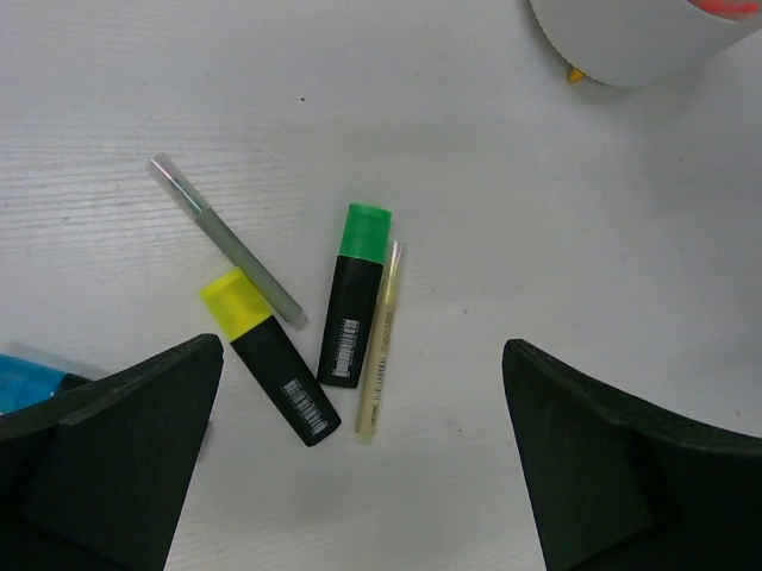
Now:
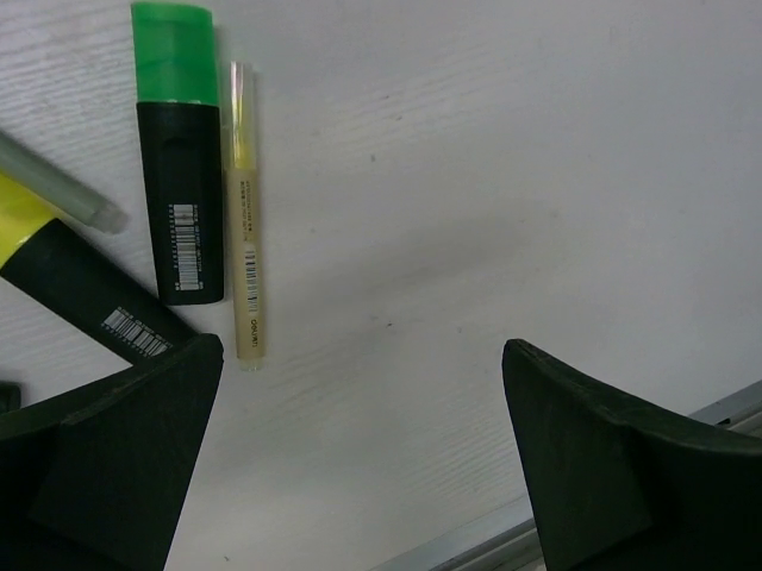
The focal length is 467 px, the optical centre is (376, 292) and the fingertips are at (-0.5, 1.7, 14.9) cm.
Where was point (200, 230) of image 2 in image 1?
[357, 338]
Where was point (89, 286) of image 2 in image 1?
[282, 361]
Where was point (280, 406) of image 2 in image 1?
[376, 477]
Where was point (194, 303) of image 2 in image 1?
[339, 386]
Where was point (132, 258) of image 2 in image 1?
[306, 349]
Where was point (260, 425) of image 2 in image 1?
[358, 489]
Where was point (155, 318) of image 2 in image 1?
[313, 391]
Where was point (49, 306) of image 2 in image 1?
[251, 370]
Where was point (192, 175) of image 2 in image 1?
[361, 302]
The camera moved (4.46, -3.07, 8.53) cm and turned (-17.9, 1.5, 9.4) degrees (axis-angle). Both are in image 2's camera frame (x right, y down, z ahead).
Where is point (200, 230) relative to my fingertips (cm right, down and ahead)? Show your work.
Match in image 1: (357, 338)
Lens distortion: small
Without the rotation = (357, 338) rotated by (17.9, -1.5, -9.4) degrees = (340, 195)
Parallax in x = 340 - 200 = 140 px
Pixels from centre = 340 - 376 = -36 px
Depth = (focal length * move right - pixels from centre * move ahead) / parallax = (467 * 4.46 - (-36) * 8.53) / 140 = (2082.82 - (-307.08)) / 140 = 2389.9 / 140 = 17.1 cm
Right of the camera = (x - centre x) * depth / focal length = (200 - 376) * 17.1 / 467 = -6.4 cm
Down from the camera = (y - centre y) * depth / focal length = (230 - 292) * 17.1 / 467 = -2.3 cm
From the fingertips = (right, down, depth) - fingertips = (-6.4, -2.3, 17.1) - (-0.5, 1.7, 14.9) = (-5.9, -4.0, 2.2) cm
If I closed now, would that point be between the fingertips? no
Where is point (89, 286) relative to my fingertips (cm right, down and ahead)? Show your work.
Match in image 1: (282, 361)
Lens distortion: small
Without the rotation = (282, 361) rotated by (17.9, -1.5, -9.4) degrees = (270, 230)
Parallax in x = 270 - 89 = 181 px
Pixels from centre = 270 - 376 = -106 px
Depth = (focal length * move right - pixels from centre * move ahead) / parallax = (467 * 4.46 - (-106) * 8.53) / 181 = (2082.82 - (-904.18)) / 181 = 2987 / 181 = 16.5 cm
Right of the camera: about -10.3 cm
Down from the camera: about -0.2 cm
From the fingertips = (right, down, depth) - fingertips = (-10.3, -0.2, 16.5) - (-0.5, 1.7, 14.9) = (-9.8, -1.9, 1.6) cm
If I closed now, would that point be between the fingertips? no
